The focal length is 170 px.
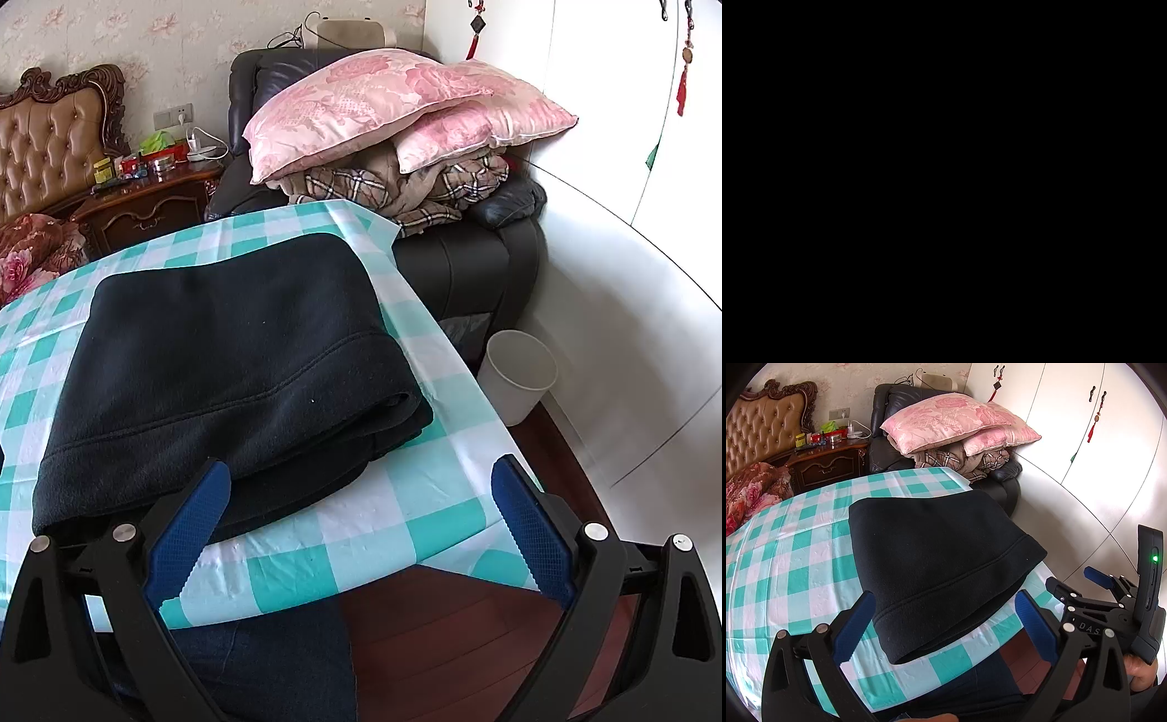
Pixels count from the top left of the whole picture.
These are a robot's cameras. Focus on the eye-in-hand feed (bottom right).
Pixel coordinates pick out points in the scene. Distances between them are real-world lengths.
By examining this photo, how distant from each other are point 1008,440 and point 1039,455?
23.9cm

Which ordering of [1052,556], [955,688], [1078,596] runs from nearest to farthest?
1. [1078,596]
2. [955,688]
3. [1052,556]

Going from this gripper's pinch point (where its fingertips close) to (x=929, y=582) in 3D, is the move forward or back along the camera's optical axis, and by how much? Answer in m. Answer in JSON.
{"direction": "forward", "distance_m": 0.090}

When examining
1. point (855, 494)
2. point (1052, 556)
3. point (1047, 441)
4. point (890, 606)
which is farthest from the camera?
point (1052, 556)

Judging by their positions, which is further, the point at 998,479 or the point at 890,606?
the point at 998,479

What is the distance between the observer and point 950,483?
55.3 centimetres

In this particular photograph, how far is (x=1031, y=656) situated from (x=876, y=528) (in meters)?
1.052

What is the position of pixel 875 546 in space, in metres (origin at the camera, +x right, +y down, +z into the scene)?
(-0.112, 0.002, 0.254)

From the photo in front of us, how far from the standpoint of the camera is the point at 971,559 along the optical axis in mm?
265

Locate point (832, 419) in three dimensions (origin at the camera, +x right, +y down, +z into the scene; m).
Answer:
(-0.900, -0.999, 0.847)

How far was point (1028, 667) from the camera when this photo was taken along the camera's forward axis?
712 millimetres

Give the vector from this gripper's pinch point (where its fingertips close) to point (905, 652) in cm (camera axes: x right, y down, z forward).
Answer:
(-4.6, 8.6, 2.9)

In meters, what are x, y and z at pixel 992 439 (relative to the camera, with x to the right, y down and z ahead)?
(0.247, -0.554, 0.756)

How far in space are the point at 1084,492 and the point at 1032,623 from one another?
963 mm

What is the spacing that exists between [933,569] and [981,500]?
20.6 centimetres

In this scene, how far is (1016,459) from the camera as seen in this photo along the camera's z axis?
99.1cm

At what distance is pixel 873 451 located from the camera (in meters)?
0.756

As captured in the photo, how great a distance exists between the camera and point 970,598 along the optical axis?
0.214m

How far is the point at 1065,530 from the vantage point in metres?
0.833

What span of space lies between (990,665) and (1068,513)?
2.983 ft

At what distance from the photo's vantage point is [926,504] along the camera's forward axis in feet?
1.106

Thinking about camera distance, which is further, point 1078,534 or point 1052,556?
point 1052,556

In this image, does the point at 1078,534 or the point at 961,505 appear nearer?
the point at 961,505

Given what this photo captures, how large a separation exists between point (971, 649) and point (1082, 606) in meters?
0.184

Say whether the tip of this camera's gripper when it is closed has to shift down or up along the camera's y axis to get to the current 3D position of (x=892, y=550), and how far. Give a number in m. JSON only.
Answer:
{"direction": "up", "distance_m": 0.026}

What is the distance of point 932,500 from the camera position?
1.149 ft

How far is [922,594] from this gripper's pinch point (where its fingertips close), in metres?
0.085
